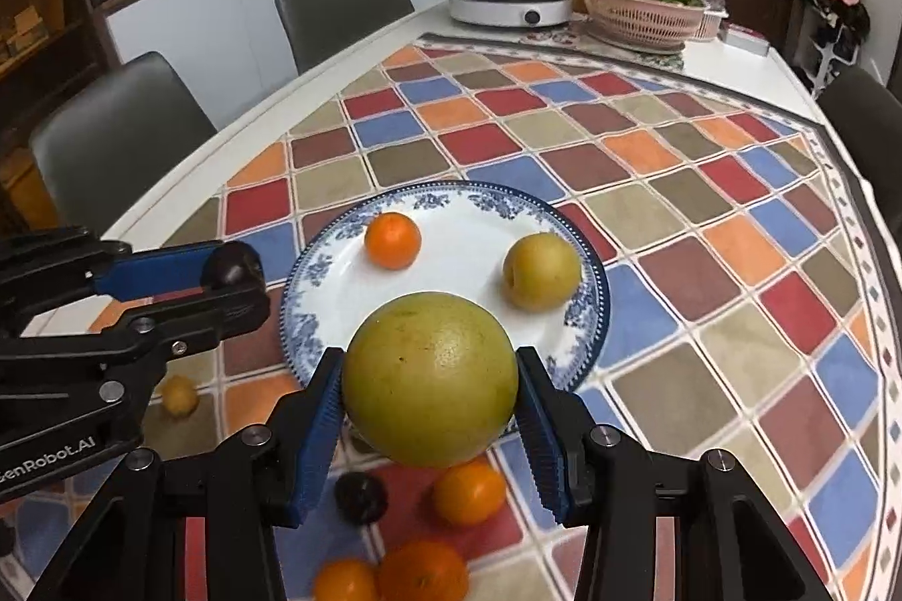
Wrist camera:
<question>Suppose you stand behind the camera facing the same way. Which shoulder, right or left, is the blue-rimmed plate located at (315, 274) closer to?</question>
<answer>left</answer>
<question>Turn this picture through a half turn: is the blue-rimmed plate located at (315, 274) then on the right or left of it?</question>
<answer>right</answer>
